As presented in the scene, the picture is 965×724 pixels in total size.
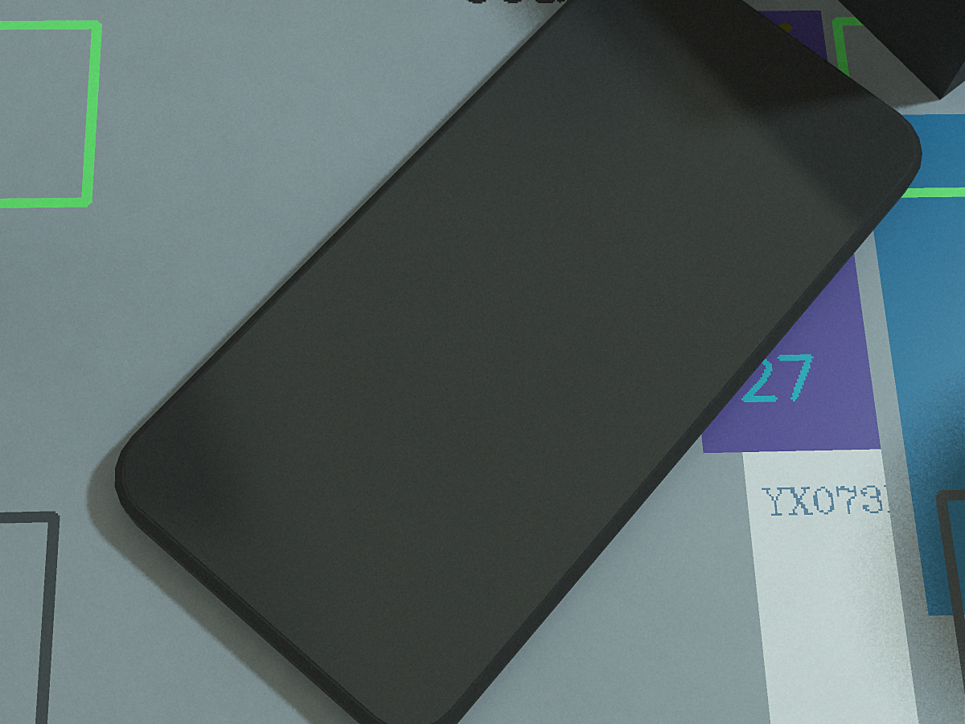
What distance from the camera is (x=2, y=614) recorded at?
261 mm

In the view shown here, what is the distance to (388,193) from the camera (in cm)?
28.4

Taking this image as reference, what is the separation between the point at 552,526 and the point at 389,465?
0.03 metres

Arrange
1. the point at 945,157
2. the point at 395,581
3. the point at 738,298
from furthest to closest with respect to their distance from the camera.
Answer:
the point at 945,157 > the point at 738,298 > the point at 395,581

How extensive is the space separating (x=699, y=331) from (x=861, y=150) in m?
0.05

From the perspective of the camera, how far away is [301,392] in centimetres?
26.9

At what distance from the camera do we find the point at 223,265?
11.26 inches

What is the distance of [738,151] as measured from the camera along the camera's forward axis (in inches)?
11.45

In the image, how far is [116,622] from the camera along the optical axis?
0.858 feet

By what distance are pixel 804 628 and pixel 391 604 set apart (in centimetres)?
7.2

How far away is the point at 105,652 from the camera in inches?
10.22

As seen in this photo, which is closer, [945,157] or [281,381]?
[281,381]

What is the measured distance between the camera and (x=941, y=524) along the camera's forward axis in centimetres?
27.5

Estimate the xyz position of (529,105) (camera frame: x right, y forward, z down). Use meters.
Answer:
(0.009, 0.292, -0.048)

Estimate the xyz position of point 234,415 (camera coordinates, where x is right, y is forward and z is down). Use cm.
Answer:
(-4.3, 26.7, 0.9)

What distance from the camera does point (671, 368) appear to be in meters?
0.27

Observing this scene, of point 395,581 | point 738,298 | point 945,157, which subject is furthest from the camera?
point 945,157

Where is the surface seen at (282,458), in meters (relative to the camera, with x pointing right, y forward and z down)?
(-0.034, 0.265, 0.016)

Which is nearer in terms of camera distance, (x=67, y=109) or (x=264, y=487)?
(x=264, y=487)

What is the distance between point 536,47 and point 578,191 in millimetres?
32

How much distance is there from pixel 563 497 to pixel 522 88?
0.08m

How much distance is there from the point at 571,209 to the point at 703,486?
0.06 m

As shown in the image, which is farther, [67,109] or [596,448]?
[67,109]
